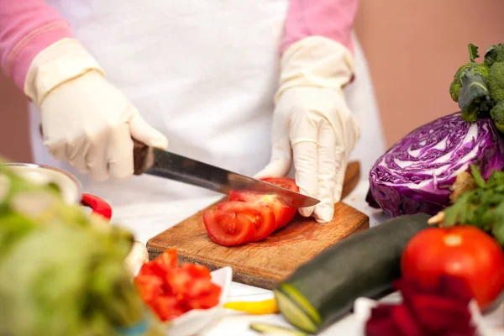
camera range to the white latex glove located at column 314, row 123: 96.1 cm
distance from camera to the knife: 91.4 cm
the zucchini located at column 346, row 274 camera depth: 71.2 cm
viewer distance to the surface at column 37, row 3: 95.1 cm
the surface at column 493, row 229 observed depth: 70.4 cm
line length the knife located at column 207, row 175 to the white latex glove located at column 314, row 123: 14.4 cm
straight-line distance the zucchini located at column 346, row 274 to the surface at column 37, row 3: 49.5 cm
